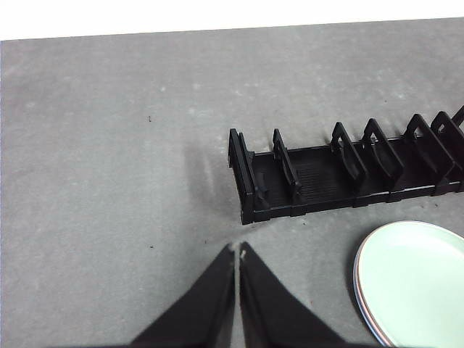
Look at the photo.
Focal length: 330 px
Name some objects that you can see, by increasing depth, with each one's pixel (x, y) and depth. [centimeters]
white plate: [408, 275], 43.5 cm
black dish rack: [425, 160], 50.6 cm

